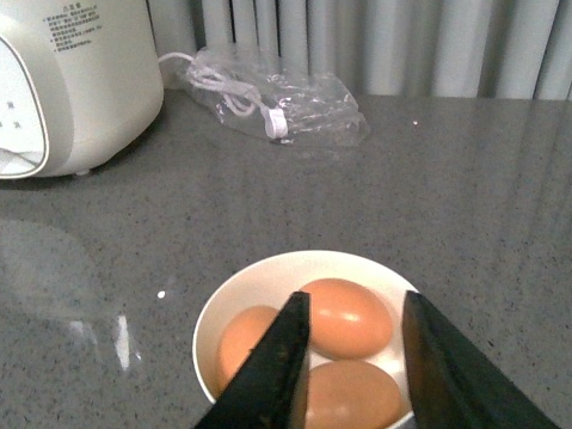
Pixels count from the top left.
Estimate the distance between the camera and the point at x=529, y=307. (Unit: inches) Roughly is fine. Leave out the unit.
12

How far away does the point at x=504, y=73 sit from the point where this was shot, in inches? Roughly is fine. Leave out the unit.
23

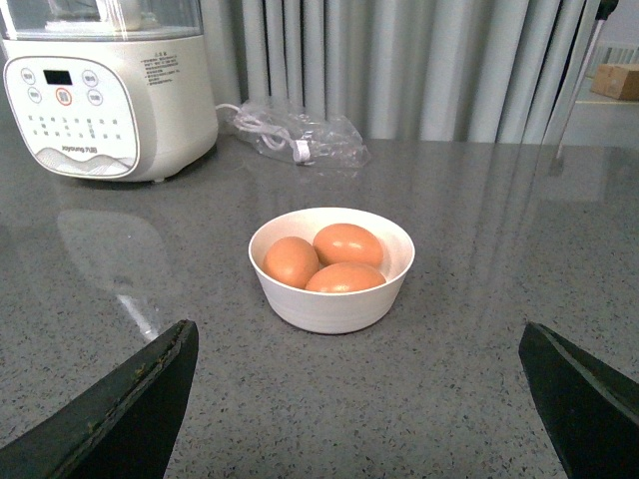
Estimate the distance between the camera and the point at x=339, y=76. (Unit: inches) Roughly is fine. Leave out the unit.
25

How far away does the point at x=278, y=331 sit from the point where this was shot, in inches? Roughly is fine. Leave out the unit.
11

